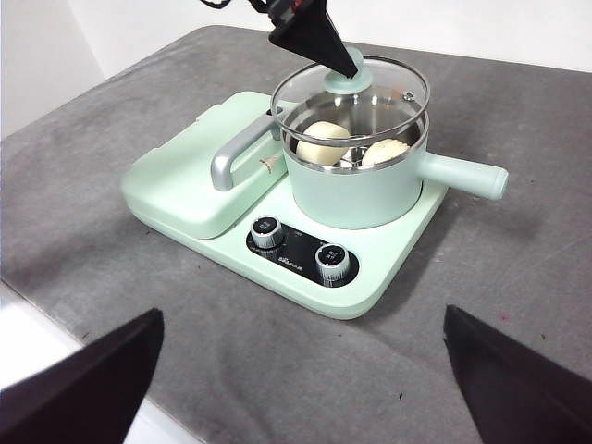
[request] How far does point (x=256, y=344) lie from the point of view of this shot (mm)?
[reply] about 430 millimetres
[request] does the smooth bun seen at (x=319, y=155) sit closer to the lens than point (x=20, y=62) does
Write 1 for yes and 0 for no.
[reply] 1
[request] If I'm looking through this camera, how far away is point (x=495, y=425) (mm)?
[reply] about 96 millimetres
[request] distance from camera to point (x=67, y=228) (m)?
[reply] about 0.603 metres
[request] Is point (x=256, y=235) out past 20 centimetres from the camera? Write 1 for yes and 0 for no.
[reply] 1
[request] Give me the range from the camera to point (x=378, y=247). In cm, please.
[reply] about 42.9 centimetres
